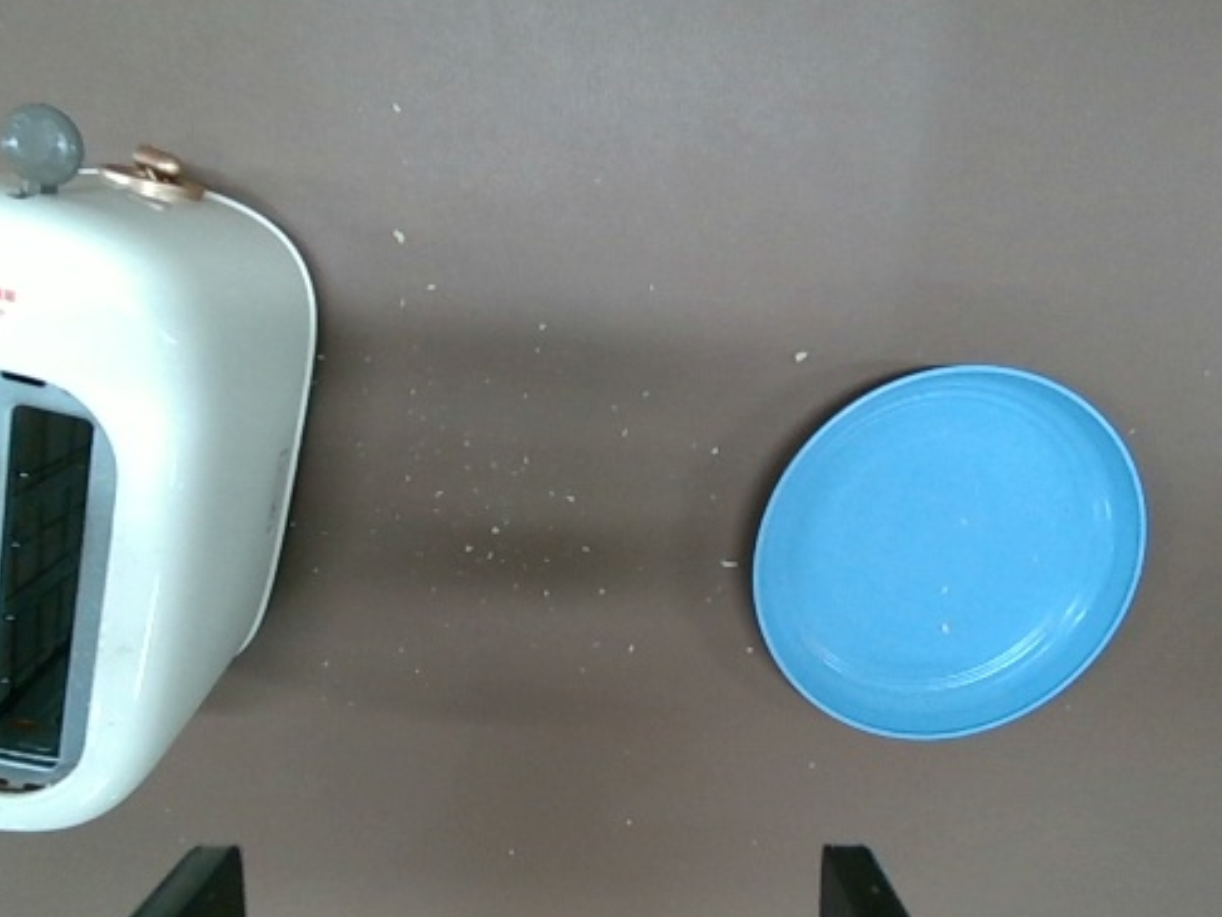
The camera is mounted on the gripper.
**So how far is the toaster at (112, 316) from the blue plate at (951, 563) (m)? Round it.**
0.40 metres

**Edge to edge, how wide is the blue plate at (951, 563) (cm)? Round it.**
20 centimetres

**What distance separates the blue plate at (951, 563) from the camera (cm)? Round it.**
50 centimetres

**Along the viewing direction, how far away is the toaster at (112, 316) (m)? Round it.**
0.29 metres

